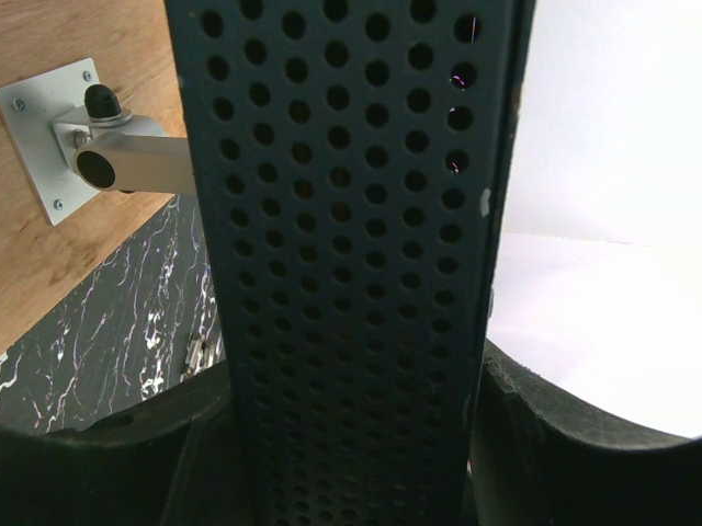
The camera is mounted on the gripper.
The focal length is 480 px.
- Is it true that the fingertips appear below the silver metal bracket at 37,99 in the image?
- Yes.
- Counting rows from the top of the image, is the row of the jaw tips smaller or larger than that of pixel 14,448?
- Smaller.
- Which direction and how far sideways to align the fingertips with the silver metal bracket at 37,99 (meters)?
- 0.238 m left.
